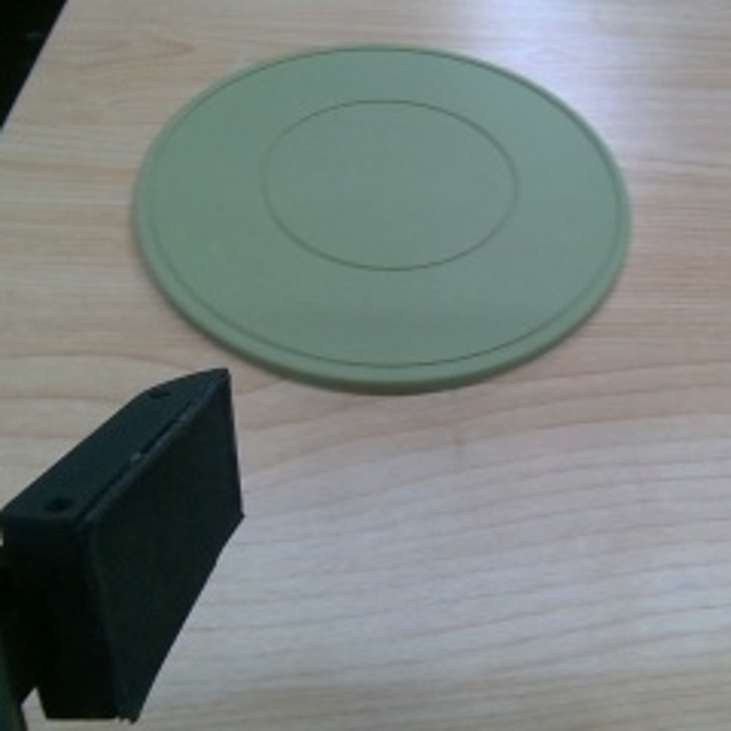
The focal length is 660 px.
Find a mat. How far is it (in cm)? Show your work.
Position in the image: (379, 205)
Opposite edges: (138, 219), (628, 219)
Size in the image = 628 − 138 = 490 px
Actual size ≈ 15.4 cm
Depth = focal length × actual size ÷ size in the image = 660 × 15.4 ÷ 490 = 20.7 cm
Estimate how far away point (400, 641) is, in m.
0.143
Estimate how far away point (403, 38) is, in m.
0.273
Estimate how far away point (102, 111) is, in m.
0.231
